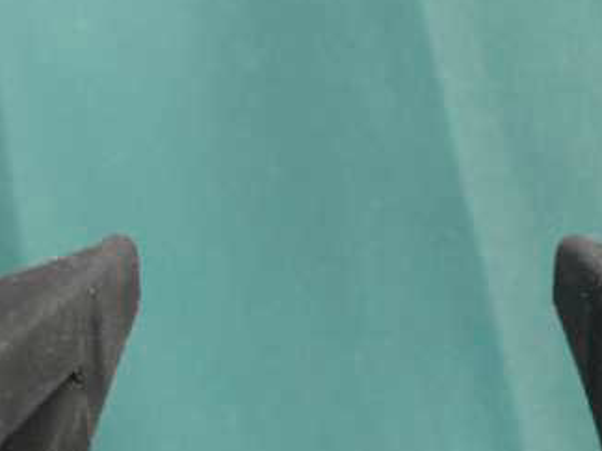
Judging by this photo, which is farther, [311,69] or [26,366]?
[311,69]

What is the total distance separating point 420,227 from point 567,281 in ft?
0.39

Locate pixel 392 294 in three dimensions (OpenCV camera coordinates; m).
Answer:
(0.021, 0.016, 0.273)

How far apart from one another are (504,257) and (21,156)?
117 mm

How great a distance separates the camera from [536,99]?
28.0 centimetres

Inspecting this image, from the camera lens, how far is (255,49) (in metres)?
0.29

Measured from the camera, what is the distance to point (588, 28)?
283 mm

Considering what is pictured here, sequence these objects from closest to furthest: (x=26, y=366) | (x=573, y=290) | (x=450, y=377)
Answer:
(x=26, y=366), (x=573, y=290), (x=450, y=377)

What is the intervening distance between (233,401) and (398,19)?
0.326ft

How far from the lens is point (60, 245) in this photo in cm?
27.9

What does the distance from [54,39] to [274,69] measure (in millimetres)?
54

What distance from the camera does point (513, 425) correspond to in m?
0.27

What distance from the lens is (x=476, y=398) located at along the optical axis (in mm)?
267

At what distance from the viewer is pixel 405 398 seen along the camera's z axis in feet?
0.88

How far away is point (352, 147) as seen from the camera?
0.28 m

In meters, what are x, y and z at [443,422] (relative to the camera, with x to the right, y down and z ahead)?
(0.032, 0.044, 0.266)

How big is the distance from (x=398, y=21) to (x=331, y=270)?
6.3cm

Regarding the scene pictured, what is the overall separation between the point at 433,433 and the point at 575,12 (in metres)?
0.11

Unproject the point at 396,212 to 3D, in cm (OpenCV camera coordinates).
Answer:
(2.2, -0.3, 27.6)

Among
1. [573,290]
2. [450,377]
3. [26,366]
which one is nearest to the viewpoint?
[26,366]

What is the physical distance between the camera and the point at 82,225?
28.0 cm

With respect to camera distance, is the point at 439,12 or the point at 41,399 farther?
the point at 439,12

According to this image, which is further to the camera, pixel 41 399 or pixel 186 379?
pixel 186 379
